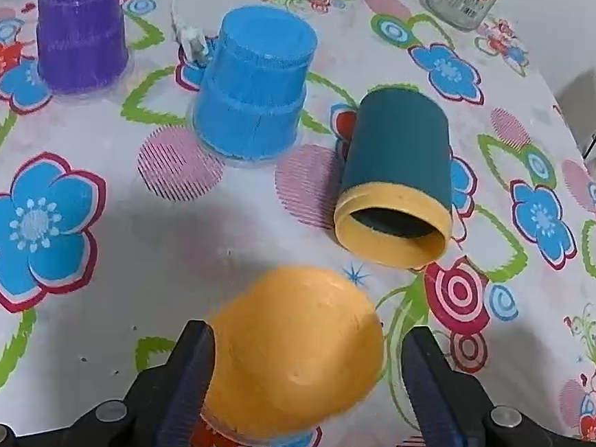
If the purple cup seen at <82, 24> were picked up and set down right beside the orange cup seen at <295, 353>, would it have moved mostly toward the camera or away from the camera?
toward the camera
Which way, right or left in the camera's view, would the purple cup seen at <82, 24> move if kicked on the side turned away from the blue cup seen at <255, 93>?
right
Which has fewer pixel columns between it and the image's left edge: the blue cup seen at <255, 93> or the purple cup seen at <82, 24>?
the purple cup
Assuming the orange cup seen at <295, 353> and the blue cup seen at <255, 93> were identical in real size, which would cover more pixels, the orange cup seen at <295, 353> or the blue cup seen at <255, 93>?
the orange cup
